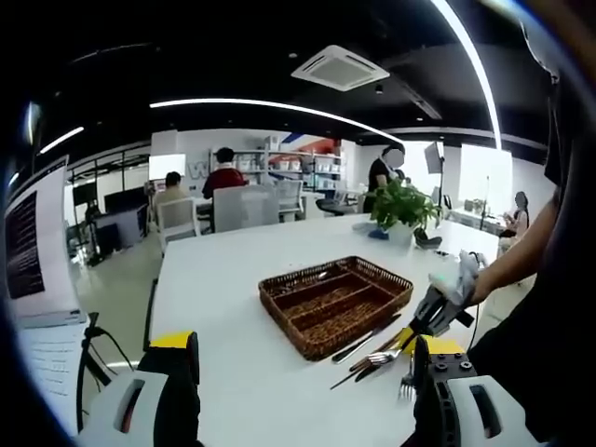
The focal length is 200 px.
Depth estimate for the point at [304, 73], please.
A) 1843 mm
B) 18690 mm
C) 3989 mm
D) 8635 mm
A

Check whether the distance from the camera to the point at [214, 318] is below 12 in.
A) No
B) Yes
A

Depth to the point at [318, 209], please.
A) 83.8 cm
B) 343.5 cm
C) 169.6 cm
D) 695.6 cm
B

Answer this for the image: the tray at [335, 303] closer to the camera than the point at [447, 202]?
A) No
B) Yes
B

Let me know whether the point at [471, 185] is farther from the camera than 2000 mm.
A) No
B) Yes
B

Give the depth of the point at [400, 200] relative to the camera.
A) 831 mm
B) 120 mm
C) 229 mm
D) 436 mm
A

